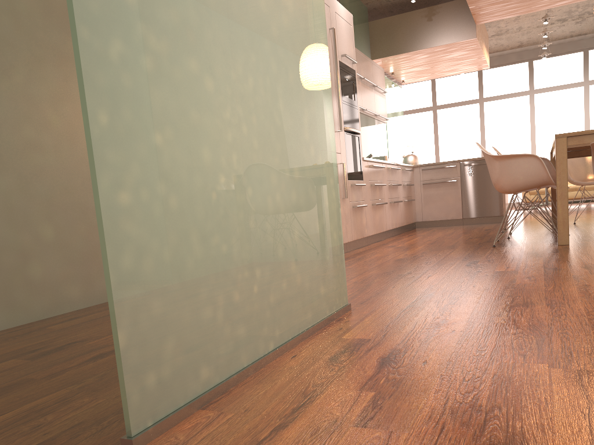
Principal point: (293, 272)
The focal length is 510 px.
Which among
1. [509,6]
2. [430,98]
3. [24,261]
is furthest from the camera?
[430,98]

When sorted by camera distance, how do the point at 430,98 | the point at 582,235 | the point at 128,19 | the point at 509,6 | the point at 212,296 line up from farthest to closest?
the point at 430,98 > the point at 509,6 > the point at 582,235 > the point at 212,296 > the point at 128,19

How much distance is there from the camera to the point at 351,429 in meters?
1.04

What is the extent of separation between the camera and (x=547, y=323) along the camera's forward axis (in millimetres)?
1707

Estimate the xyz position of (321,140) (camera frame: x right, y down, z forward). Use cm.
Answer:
(11, -51, 198)

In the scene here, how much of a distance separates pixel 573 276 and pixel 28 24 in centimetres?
302

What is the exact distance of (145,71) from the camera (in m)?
1.10

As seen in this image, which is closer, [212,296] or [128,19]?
[128,19]

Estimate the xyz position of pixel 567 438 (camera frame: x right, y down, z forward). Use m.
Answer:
(0.50, 0.30, 0.92)

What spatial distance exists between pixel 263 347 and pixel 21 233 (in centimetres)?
168

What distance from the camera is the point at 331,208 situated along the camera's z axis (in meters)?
2.05

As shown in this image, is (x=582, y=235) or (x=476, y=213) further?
(x=476, y=213)

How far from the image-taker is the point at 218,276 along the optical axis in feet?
4.34

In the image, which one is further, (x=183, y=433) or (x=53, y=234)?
(x=53, y=234)

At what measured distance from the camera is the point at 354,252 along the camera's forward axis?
4.69 meters

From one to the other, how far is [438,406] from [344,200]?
3686 millimetres

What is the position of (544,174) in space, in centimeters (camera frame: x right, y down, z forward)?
(190, -74, 387)

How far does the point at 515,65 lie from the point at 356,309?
1094cm

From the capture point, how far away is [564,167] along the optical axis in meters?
3.72

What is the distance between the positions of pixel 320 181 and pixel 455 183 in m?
5.60

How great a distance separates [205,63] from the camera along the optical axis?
1.30 metres

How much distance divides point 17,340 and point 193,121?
147 cm

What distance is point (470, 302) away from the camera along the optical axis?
214 cm
